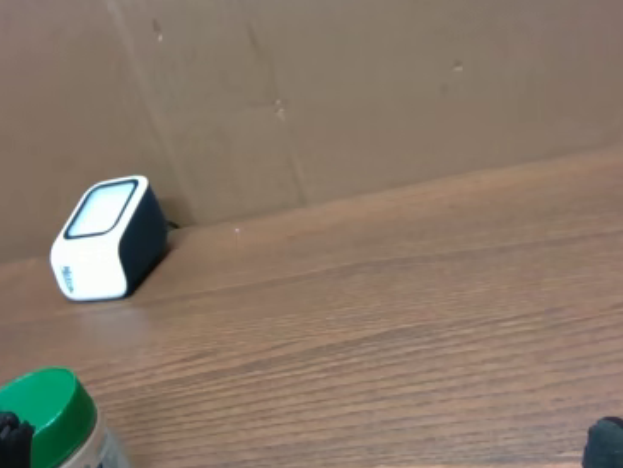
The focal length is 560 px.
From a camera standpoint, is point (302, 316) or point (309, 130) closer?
point (302, 316)

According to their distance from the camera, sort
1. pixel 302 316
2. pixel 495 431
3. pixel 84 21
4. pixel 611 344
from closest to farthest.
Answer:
pixel 495 431, pixel 611 344, pixel 302 316, pixel 84 21

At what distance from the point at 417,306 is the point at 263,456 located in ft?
0.526

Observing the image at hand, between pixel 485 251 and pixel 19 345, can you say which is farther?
pixel 19 345

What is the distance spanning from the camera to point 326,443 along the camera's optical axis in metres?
0.326

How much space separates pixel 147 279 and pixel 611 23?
524mm

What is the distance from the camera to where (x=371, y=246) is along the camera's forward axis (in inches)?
20.44

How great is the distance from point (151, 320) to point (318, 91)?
28.9 cm

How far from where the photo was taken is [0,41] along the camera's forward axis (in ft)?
2.075

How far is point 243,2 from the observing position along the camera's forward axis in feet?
1.837

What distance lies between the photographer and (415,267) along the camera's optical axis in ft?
1.533

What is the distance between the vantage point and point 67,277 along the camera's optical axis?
0.574 m

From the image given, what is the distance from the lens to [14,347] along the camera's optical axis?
0.545 meters

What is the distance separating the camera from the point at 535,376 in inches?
12.78

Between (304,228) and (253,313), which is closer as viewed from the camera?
(253,313)

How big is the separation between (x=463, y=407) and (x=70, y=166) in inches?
22.63

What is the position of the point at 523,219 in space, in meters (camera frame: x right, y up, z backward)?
(0.187, 0.013, -0.485)

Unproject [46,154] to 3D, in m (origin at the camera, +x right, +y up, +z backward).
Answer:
(-0.331, 0.099, -0.698)

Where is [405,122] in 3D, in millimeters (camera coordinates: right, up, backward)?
(100, 119, -589)

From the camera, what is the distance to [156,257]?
2.025ft

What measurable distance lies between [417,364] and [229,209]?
37.9 centimetres

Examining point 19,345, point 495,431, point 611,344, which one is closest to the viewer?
point 495,431

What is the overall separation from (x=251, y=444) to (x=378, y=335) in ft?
0.390
